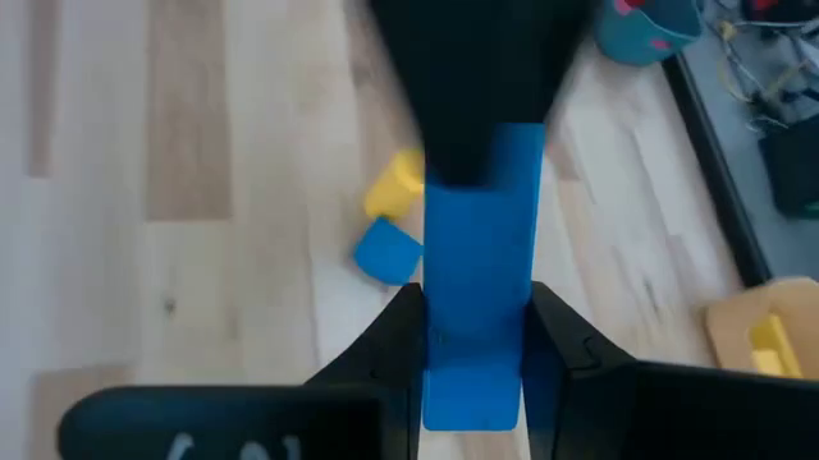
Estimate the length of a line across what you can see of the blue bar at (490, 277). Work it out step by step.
Actual span: about 2.3 cm
Edge pixels: (423, 271), (530, 281)
Apparent span = sqrt((530 - 423)^2 + (281 - 271)^2) = 107 px
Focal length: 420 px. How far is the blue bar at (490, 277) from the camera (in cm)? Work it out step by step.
Depth = focal length * actual span / apparent span = 420 * 2.3 / 107 = 9.0 cm
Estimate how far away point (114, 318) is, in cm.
21.1
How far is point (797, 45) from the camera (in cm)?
274.1
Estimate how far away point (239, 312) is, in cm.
23.7
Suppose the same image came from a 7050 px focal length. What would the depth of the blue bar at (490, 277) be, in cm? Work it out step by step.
Depth = focal length * actual span / apparent span = 7050 * 2.3 / 107 = 151.5 cm
